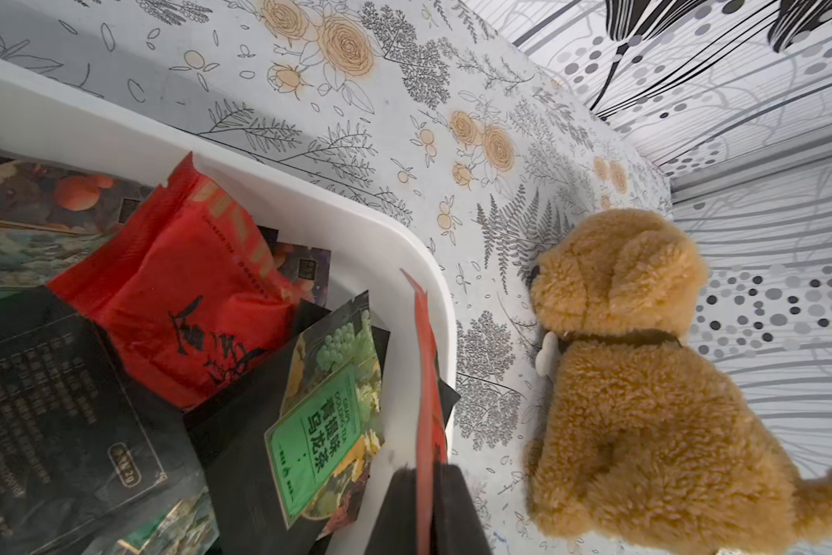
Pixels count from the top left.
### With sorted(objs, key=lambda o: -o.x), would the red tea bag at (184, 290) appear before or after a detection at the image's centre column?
after

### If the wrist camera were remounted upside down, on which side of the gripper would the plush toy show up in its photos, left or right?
left

